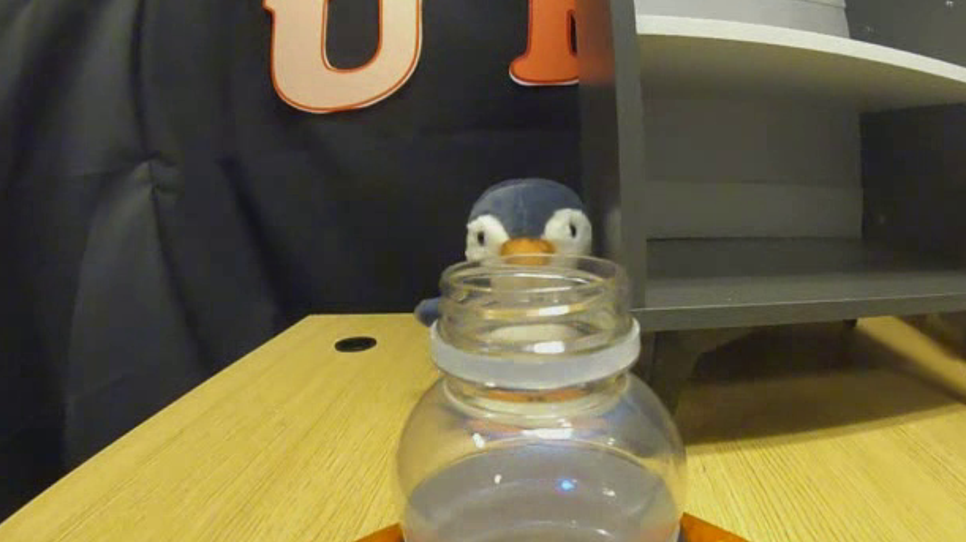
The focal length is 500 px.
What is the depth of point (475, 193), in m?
0.727
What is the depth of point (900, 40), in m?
0.395
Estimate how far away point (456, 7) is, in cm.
64.8
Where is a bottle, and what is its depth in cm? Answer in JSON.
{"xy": [543, 457], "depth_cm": 9.5}
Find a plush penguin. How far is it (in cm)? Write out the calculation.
Pixel: (528, 220)
Endpoints: (468, 222), (586, 215)
Span in pixels = sqrt((586 - 468)**2 + (222 - 215)**2) = 118 px
True span ~ 8.8 cm
Depth = focal length * true span / span in pixels = 500 * 8.8 / 118 = 37.3 cm
